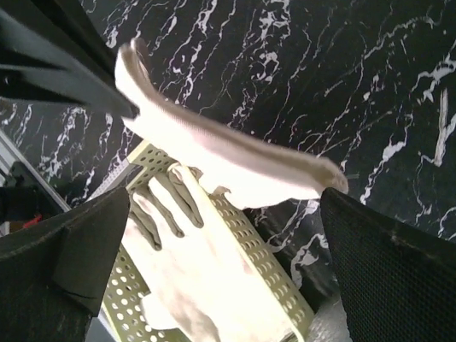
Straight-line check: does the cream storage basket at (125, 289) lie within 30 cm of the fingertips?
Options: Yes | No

No

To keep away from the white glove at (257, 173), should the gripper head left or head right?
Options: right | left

left

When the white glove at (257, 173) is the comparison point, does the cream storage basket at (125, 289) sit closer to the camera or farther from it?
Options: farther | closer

farther

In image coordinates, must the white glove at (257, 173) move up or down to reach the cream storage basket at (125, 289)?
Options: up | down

down

